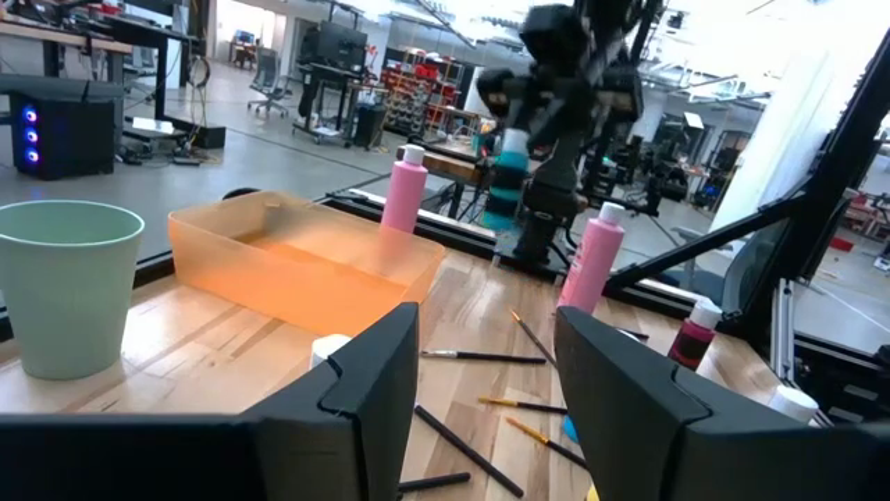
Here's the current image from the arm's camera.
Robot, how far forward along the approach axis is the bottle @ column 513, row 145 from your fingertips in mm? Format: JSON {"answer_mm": 349}
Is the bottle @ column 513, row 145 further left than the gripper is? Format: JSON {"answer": false}
